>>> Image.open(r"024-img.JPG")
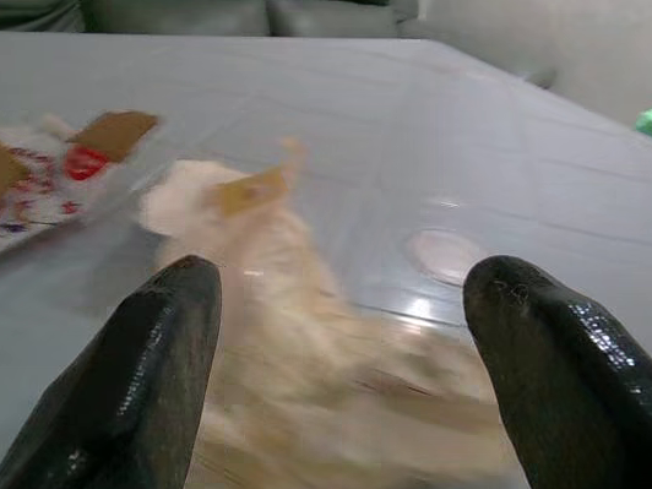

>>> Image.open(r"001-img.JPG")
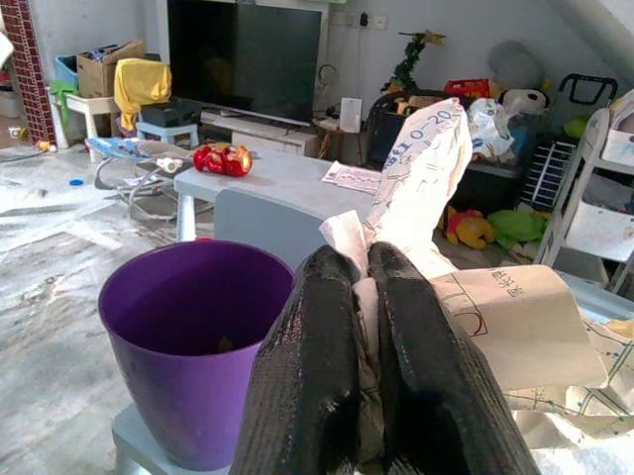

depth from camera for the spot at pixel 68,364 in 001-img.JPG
112.8 cm.

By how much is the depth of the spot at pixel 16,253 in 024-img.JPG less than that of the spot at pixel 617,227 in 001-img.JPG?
104.9 cm.

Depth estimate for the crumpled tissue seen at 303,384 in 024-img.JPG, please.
13.3 cm.

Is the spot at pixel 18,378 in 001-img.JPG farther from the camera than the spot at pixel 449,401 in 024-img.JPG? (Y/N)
Y.

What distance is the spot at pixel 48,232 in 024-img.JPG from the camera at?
18.5 cm.

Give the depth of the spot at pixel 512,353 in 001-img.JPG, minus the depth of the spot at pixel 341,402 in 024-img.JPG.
-5.6 cm.

